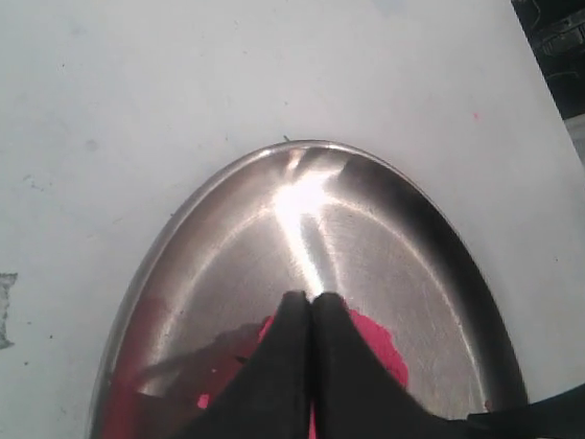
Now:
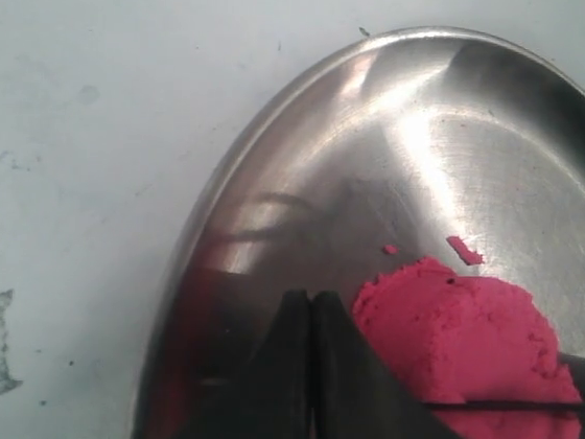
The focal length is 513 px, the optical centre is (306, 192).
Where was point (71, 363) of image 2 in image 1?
[51, 336]
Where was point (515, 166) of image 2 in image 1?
[386, 253]
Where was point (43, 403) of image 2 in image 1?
[26, 364]
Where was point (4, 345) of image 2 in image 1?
[5, 313]
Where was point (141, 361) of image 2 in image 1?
[104, 343]
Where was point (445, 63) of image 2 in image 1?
[339, 168]
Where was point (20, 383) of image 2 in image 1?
[12, 344]
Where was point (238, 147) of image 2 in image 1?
[196, 197]
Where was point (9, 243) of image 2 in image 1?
[20, 239]
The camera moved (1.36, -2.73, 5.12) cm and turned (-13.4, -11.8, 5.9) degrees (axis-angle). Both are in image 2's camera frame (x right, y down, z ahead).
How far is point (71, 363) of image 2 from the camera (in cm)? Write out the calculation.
Match in image 1: (51, 336)
Lens distortion: small
Corrected for the turn = (51, 336) rotated by (13.4, 11.8, -5.9) degrees = (188, 224)
Shift in y = 224 - 363 = -139 px
Pixels from centre = 224 - 192 = 32 px
Depth = (focal length * move down - pixels from centre * move ahead) / shift = (513 * (-2.73) - 32 * 5.12) / (-139) = (-1400.49 - 163.84) / (-139) = -1564.33 / (-139) = 11.3 cm
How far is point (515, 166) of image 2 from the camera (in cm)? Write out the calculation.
Match in image 1: (386, 253)
Lens distortion: small
Corrected for the turn = (386, 253) rotated by (13.4, 11.8, -5.9) degrees = (500, 117)
Shift in y = 117 - 166 = -49 px
Pixels from centre = 117 - 192 = -75 px
Depth = (focal length * move down - pixels from centre * move ahead) / shift = (513 * (-2.73) - (-75) * 5.12) / (-49) = (-1400.49 - (-384)) / (-49) = -1016.49 / (-49) = 20.7 cm
